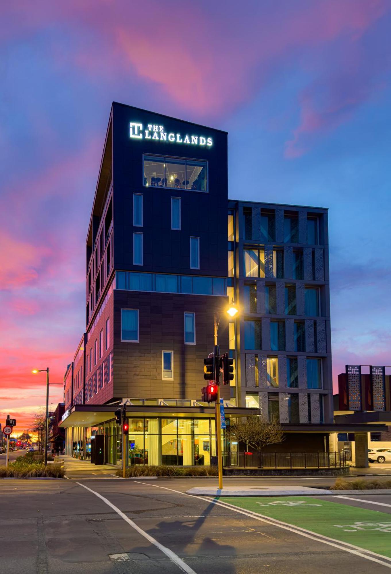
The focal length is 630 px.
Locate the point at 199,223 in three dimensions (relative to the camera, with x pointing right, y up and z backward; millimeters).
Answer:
(430, 6383, -62656)

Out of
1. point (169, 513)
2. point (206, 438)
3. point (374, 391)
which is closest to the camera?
point (169, 513)

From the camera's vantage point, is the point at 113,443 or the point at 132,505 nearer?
the point at 132,505

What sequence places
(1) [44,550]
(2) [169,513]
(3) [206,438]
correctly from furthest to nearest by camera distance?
(3) [206,438]
(2) [169,513]
(1) [44,550]

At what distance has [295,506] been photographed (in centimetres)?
2059

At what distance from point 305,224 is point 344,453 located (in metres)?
24.4

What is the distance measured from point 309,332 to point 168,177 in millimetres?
22089

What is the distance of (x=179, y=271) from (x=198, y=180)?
994cm

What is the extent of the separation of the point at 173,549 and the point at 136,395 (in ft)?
148

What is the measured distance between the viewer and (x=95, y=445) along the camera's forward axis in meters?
68.4

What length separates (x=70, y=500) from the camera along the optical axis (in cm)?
2289

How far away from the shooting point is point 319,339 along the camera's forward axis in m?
66.9

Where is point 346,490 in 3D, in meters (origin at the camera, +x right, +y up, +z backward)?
(6.27, -8.44, -25.97)

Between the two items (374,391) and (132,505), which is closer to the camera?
(132,505)

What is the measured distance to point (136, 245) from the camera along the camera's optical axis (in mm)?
60375

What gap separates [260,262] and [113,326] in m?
18.7

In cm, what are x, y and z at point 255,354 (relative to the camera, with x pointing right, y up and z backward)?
(618, -700, -6488)

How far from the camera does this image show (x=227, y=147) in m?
65.4

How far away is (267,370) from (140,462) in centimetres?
1773

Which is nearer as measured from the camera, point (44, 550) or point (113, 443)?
point (44, 550)

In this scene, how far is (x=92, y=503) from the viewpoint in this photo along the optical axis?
21.6m

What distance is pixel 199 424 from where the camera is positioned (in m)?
57.4

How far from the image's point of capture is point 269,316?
65.8 metres
